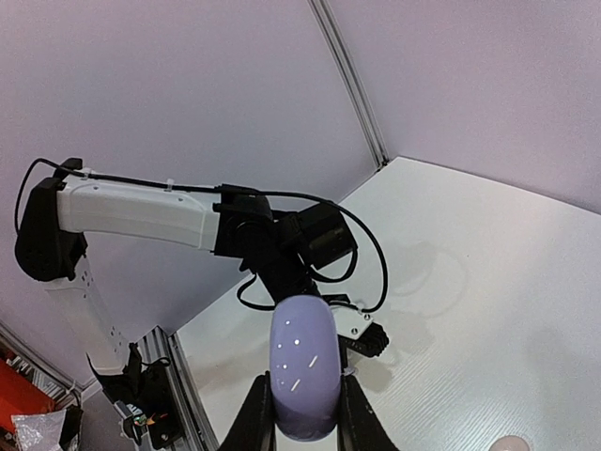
**Relative to the camera, is pixel (269, 133) nearer than pixel (475, 287)? Reply YES or NO.**
NO.

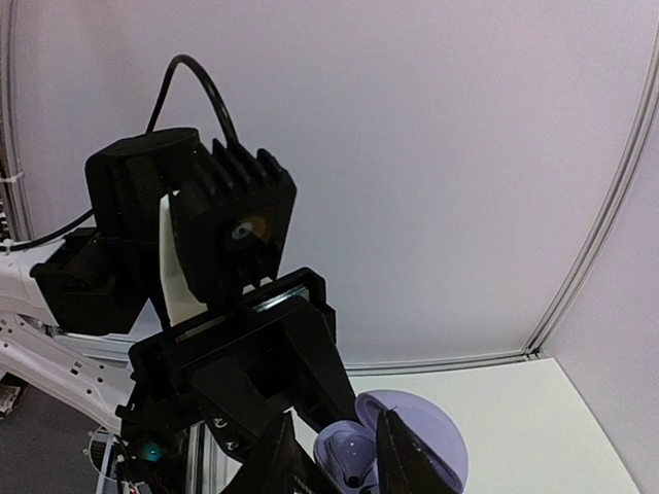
**Relative to the camera, is pixel (266, 440) nearer than pixel (296, 344)? Reply YES or NO.**
YES.

